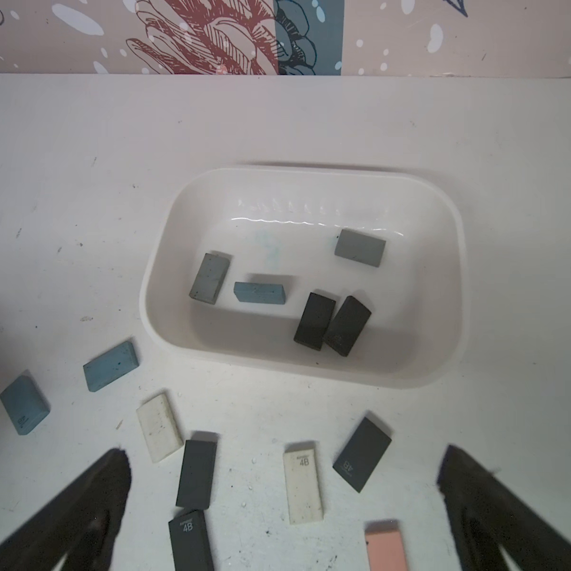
> What is the fingertip distance to the blue eraser at (117, 361)?
(1) 52 centimeters (2) 108 centimeters (3) 224 centimeters (4) 25 centimeters
(4) 25 centimeters
> how far do I still have to push forward to be even with the black eraser at (359, 458)
(1) 22 centimeters (2) 10 centimeters
(2) 10 centimeters
> is the black eraser at (359, 458) more right than the gripper fingers
(1) No (2) Yes
(2) Yes
> Sideways adjustment for the white eraser at (155, 415)?
(1) left 11 centimeters (2) right 11 centimeters
(1) left 11 centimeters
